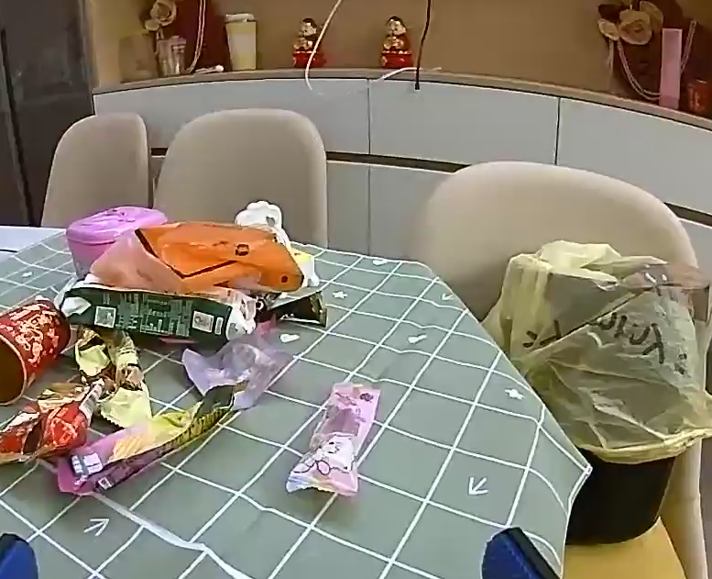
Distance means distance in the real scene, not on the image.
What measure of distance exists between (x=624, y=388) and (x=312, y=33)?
4.293ft

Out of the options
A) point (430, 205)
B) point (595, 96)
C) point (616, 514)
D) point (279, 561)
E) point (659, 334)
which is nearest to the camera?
point (279, 561)

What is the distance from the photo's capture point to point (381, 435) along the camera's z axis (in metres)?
0.36

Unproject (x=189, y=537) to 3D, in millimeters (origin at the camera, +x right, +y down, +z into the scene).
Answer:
(-86, 129, 265)

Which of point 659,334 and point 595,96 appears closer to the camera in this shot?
point 659,334

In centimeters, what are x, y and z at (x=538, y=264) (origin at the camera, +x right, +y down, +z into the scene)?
(17.2, -2.7, 51.2)

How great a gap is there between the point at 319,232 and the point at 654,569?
0.84 meters

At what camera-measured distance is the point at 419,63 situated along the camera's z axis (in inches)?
55.99

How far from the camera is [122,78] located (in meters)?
1.54

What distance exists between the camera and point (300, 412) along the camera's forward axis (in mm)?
376

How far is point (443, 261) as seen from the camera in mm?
634

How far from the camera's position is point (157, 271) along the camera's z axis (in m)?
0.40

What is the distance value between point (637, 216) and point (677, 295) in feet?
0.72

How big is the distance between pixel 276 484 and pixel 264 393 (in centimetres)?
9.6

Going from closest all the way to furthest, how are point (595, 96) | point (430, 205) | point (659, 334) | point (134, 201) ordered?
point (659, 334) → point (430, 205) → point (595, 96) → point (134, 201)

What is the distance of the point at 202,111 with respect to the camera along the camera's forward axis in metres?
1.38

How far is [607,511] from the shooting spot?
0.49 meters

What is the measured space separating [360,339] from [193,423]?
188 mm

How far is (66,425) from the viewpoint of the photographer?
0.30 m

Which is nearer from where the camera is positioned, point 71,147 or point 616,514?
point 616,514

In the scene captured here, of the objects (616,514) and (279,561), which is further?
(616,514)

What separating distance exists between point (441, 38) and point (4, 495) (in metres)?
1.43

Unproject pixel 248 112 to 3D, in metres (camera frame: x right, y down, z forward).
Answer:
(-0.219, -0.391, 1.175)
